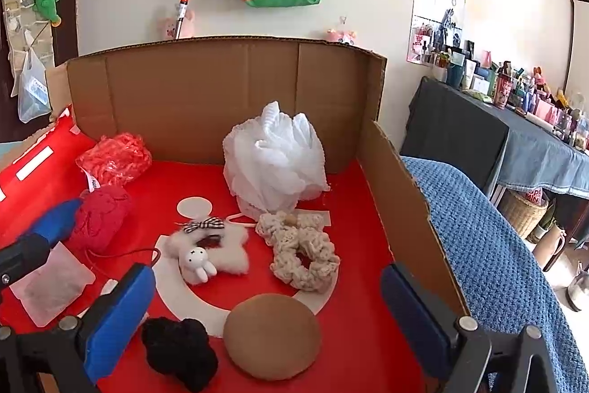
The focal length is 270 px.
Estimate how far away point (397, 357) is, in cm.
12.1
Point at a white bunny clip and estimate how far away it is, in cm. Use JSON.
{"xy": [207, 249], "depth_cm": 18.0}
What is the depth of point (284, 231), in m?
0.195
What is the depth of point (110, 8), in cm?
102.3
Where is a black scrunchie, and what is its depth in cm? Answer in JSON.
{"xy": [179, 351], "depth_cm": 10.4}
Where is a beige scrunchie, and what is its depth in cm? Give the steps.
Pixel: (302, 249)
Edges: (272, 260), (331, 241)
Apparent size = √((331 - 272)² + (260 - 241)²) = 62 px
True size ≈ 4.1 cm
Distance from the camera = focal length × true size / apparent size = 270 × 4.1 / 62 = 17.9 cm
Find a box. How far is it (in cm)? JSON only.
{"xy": [396, 198], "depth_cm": 16.7}
